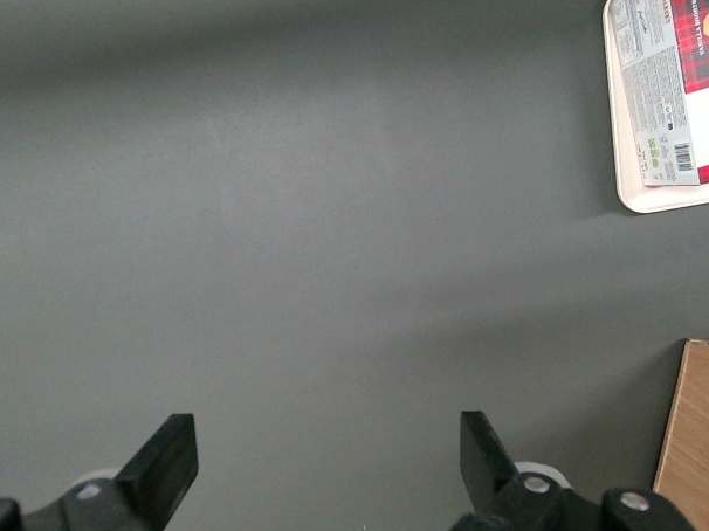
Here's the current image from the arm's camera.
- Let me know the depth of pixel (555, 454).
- 59 cm
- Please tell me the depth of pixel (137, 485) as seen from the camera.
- 11 cm
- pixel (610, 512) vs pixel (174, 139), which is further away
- Pixel (174, 139)
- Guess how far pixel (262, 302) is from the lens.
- 58 cm
